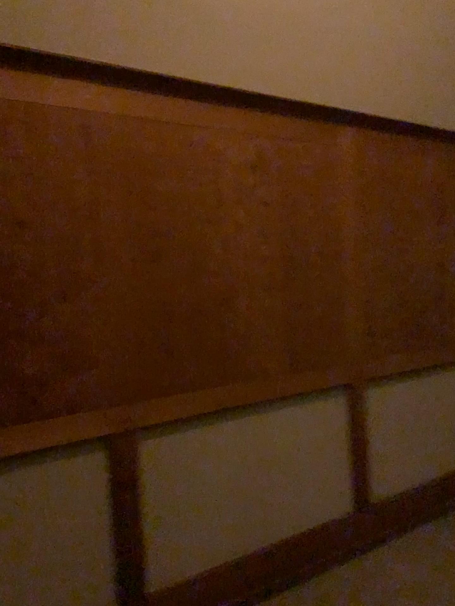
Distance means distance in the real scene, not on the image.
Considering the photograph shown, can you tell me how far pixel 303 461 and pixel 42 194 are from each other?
174 centimetres

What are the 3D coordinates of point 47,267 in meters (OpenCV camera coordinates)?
(-0.64, -0.10, 1.79)

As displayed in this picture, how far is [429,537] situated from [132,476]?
67.7 inches

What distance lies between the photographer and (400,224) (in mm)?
2939

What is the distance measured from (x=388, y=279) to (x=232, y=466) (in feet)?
4.52

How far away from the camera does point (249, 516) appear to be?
2.31m

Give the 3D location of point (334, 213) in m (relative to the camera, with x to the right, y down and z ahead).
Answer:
(0.56, -0.43, 2.62)

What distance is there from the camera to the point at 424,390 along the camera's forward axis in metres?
3.09

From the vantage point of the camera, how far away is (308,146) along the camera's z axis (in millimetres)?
2527

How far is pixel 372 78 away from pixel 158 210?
1.62 metres

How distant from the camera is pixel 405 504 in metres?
2.90

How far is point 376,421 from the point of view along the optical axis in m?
2.85

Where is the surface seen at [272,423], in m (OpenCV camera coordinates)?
(0.22, 0.61, 2.41)

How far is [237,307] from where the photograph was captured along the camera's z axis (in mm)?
2266

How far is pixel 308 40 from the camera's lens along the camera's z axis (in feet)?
8.46

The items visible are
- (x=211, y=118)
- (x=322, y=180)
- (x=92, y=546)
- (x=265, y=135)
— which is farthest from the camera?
(x=322, y=180)

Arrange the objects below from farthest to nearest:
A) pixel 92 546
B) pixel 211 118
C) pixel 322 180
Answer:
pixel 322 180
pixel 211 118
pixel 92 546

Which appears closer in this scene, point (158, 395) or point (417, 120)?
point (158, 395)

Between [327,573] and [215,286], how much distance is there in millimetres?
1477

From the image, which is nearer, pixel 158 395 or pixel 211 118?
pixel 158 395

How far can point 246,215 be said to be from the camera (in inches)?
90.7

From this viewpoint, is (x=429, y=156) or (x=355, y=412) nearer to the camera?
(x=355, y=412)

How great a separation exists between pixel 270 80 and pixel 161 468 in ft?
6.06
